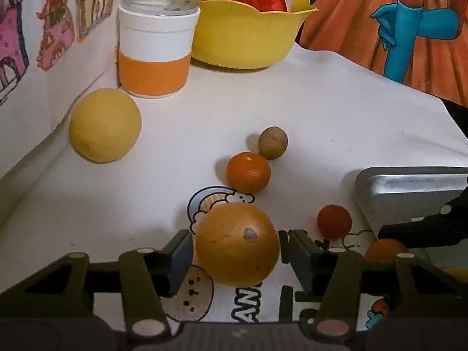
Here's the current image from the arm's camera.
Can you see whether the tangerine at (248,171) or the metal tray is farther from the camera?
metal tray
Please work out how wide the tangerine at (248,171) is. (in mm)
34
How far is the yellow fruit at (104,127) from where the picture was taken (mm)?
212
